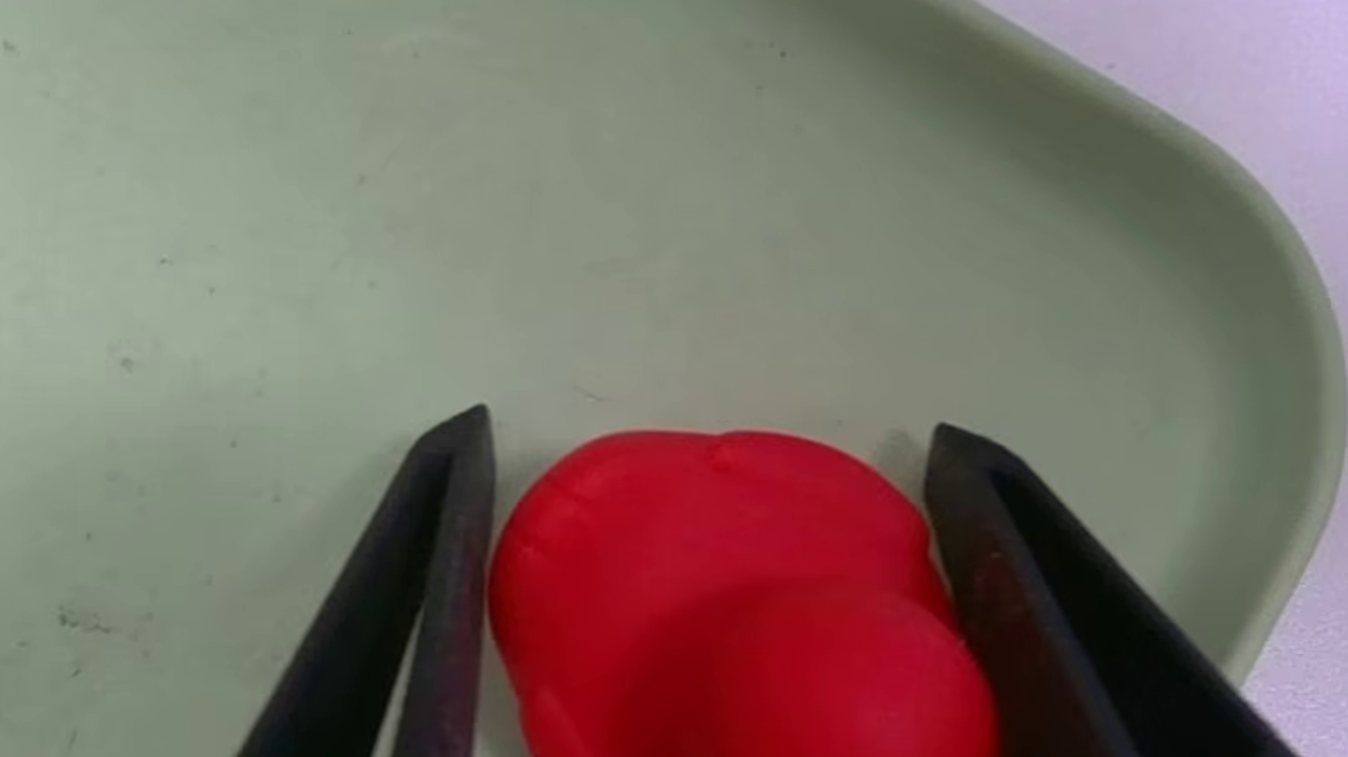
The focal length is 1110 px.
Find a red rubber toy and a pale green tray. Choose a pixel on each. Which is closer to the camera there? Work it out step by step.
Red rubber toy: pixel (734, 663), depth ≈ 10.4 cm
Pale green tray: pixel (1075, 212), depth ≈ 13.2 cm
Comparison: 10.4 < 13.2
Closer to the camera: red rubber toy
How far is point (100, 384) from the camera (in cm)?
12.9
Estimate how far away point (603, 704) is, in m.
0.116
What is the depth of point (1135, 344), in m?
0.132
